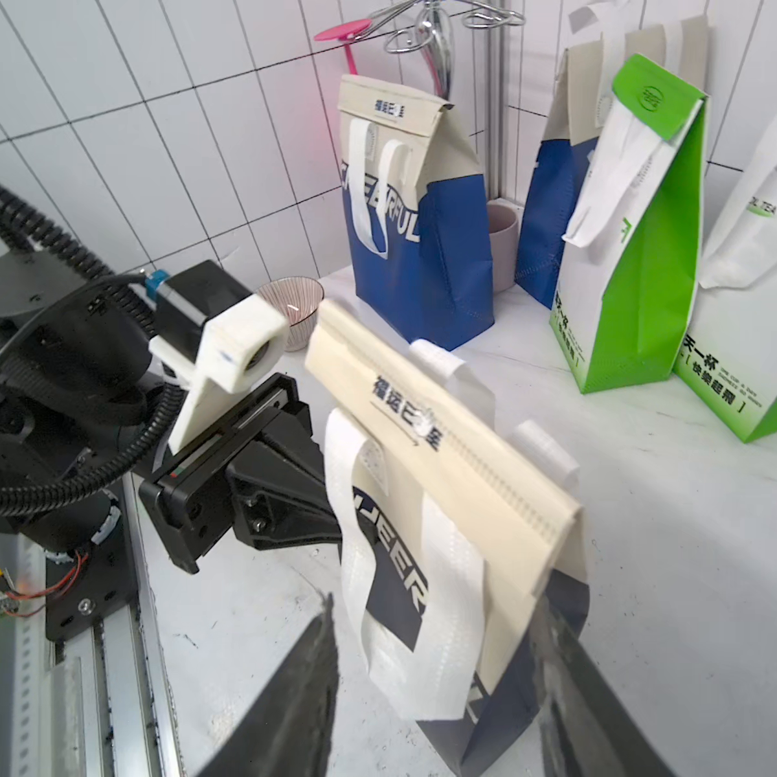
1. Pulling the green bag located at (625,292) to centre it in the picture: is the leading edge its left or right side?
left
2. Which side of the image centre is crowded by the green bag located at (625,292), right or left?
right
